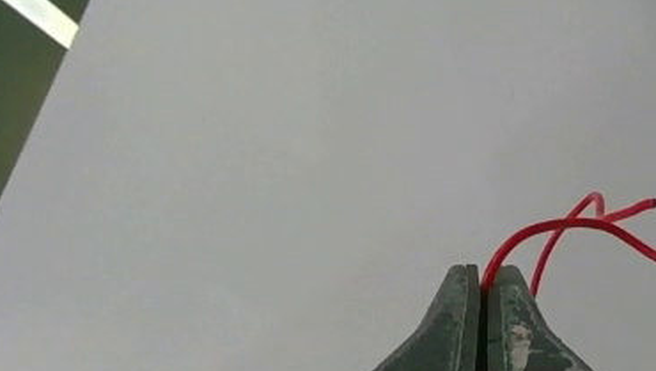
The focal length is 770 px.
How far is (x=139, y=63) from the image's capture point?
0.80 metres

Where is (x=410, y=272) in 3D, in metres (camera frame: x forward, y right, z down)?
(0.720, 0.079, 0.081)

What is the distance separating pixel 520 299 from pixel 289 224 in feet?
2.08

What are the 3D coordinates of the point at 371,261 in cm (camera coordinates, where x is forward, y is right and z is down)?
(72.8, 4.3, 7.1)

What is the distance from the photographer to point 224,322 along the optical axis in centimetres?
74.2

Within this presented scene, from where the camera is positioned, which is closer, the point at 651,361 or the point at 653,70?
the point at 651,361

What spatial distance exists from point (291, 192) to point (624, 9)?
1.236 feet

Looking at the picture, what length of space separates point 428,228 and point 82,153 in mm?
337

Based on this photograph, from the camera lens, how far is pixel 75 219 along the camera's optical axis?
78.4 cm

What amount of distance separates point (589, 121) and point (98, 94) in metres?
0.48

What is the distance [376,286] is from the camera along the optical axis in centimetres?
72.3

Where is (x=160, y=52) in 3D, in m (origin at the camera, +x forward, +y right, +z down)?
(0.803, -0.157, -0.130)

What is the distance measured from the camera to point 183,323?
2.453 ft

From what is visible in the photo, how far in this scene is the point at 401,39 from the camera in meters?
0.76

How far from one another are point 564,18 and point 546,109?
0.317 feet

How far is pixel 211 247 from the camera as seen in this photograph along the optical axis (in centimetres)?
75.7

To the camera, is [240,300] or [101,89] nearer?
[240,300]

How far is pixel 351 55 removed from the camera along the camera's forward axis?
769 millimetres

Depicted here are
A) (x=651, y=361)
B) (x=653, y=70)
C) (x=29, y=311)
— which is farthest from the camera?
(x=29, y=311)

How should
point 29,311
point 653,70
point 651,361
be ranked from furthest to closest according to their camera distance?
point 29,311 > point 653,70 > point 651,361

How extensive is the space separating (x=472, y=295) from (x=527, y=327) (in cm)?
1.8

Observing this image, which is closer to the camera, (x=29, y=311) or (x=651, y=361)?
(x=651, y=361)

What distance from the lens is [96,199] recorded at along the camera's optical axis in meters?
0.79
